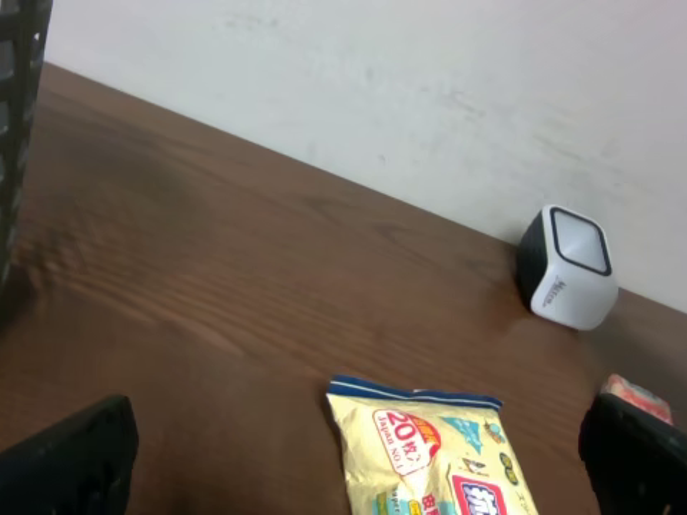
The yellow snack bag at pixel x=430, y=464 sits 18.1 cm from the gripper's fingertips.
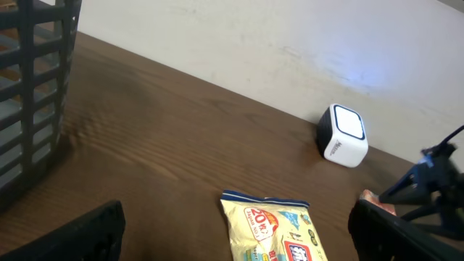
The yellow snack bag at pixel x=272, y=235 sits 18.0 cm from the gripper's fingertips.
